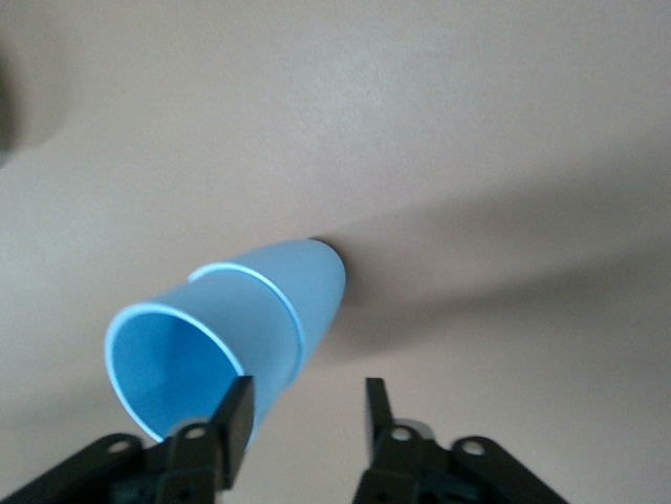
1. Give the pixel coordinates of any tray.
No tray in view, so I can't say.
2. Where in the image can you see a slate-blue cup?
(309, 285)
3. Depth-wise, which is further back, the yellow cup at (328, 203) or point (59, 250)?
The camera can't see the yellow cup from here.
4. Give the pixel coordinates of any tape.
The camera can't see the tape from here.
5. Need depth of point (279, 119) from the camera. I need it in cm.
It's roughly 29.5 cm from the lens.
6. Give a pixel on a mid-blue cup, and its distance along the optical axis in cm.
(194, 358), 22.6 cm
